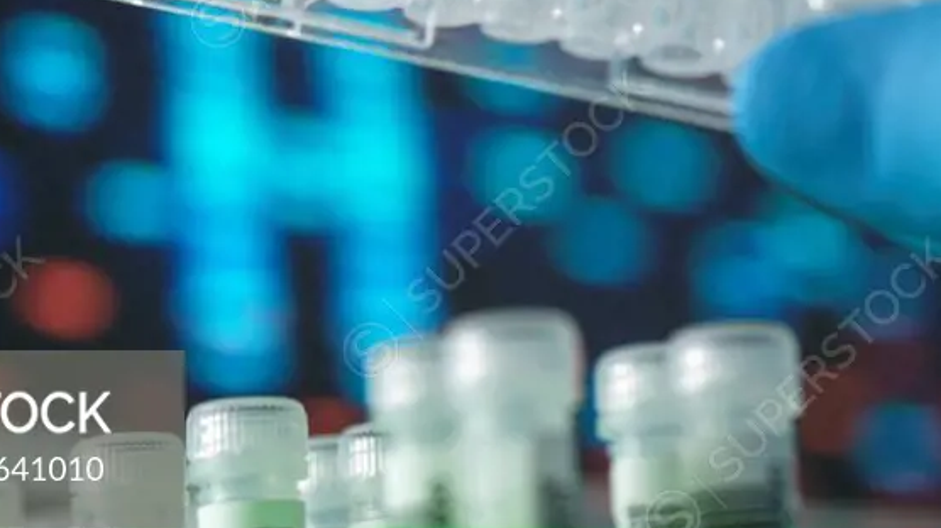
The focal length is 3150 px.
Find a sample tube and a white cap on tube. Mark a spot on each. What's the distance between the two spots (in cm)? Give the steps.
Sample tube: pixel (515, 422), depth: about 27.9 cm
White cap on tube: pixel (515, 363), depth: about 27.9 cm
Difference in the image plane: about 0.5 cm
Depth difference = 27.9 - 27.9 = 0.0 cm
Straight-line distance = sqrt(difference in the image plane^2 + depth difference^2) = sqrt(0.5^2 + 0.0^2) = 0.5 cm
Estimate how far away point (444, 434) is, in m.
0.284
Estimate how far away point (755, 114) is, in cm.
29.5
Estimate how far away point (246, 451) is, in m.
0.292
